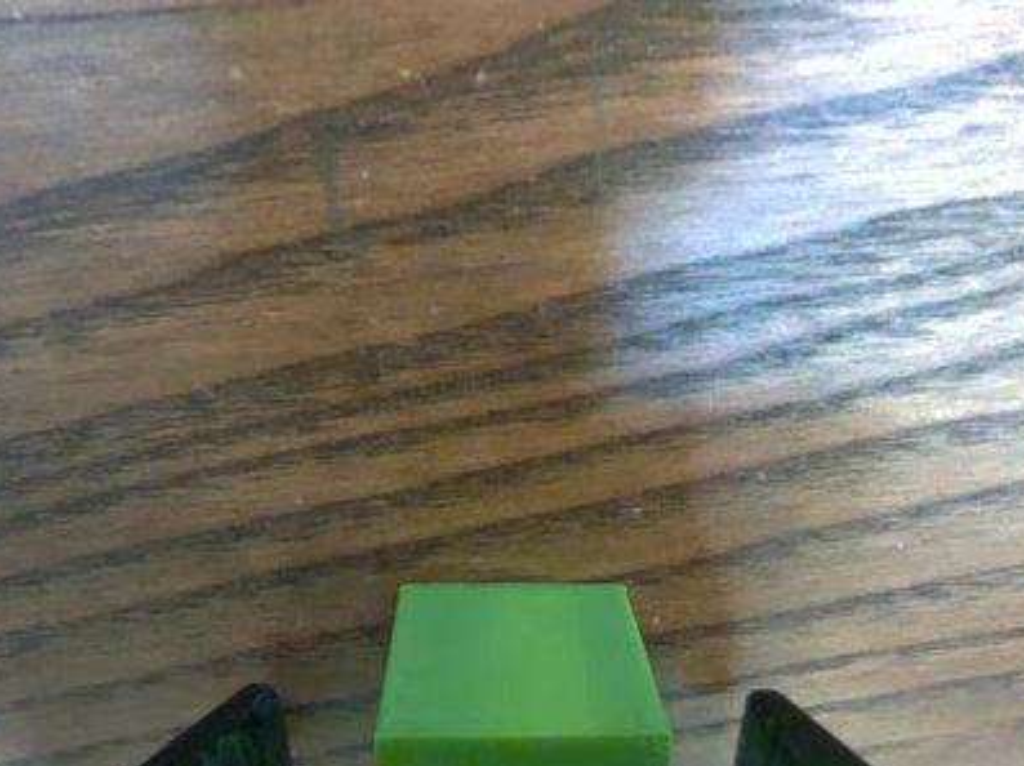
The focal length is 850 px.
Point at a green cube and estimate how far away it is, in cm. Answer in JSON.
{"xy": [524, 731], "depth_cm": 7.5}
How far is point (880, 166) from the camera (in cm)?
8.2
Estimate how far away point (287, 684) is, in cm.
10.1
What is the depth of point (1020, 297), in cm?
8.7
